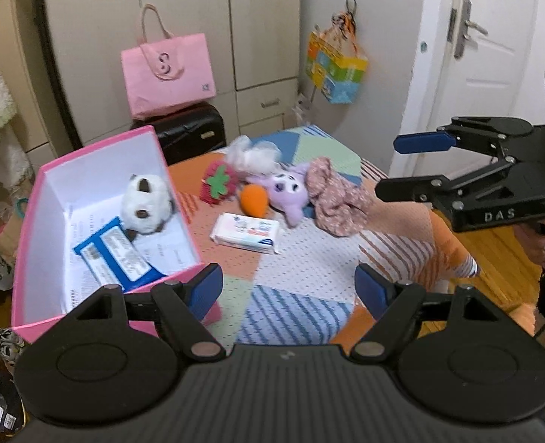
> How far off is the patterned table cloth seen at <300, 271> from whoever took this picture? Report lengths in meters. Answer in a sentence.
Along the camera's viewing axis, the patterned table cloth seen at <300, 271> is 0.337 m out.
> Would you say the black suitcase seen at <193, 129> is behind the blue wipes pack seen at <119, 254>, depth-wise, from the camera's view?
yes
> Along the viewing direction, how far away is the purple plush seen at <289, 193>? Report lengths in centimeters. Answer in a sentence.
The purple plush seen at <289, 193> is at a depth of 38.6 cm.
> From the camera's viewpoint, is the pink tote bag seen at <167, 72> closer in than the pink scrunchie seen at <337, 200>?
no
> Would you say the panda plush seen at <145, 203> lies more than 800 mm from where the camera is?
no
